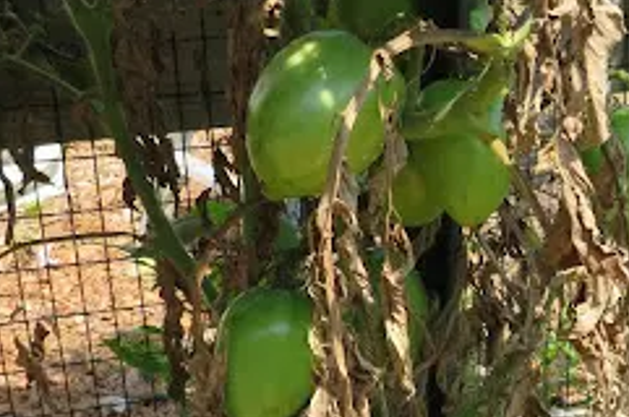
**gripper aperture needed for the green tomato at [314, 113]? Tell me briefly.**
5.7 cm or so.

